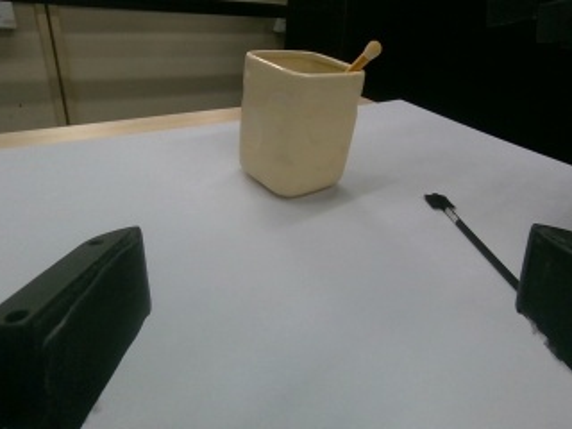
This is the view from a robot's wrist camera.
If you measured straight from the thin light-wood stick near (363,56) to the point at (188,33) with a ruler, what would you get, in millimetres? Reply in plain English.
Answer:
From the thin light-wood stick near (363,56) to the point at (188,33) it is 1423 mm.
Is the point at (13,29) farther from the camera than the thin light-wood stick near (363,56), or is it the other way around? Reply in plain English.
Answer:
Comparing how far the point at (13,29) and the thin light-wood stick near (363,56) are from the camera, the farther is the point at (13,29).
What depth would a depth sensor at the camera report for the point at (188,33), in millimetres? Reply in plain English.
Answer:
The depth of the point at (188,33) is 1535 mm.
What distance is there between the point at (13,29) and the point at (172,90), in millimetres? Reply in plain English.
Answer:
The point at (172,90) lies at a distance from the point at (13,29) of about 560 mm.
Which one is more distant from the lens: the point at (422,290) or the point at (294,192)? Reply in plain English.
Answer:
Ranking the point at (422,290) and the point at (294,192) by depth, the farther comes out as the point at (294,192).
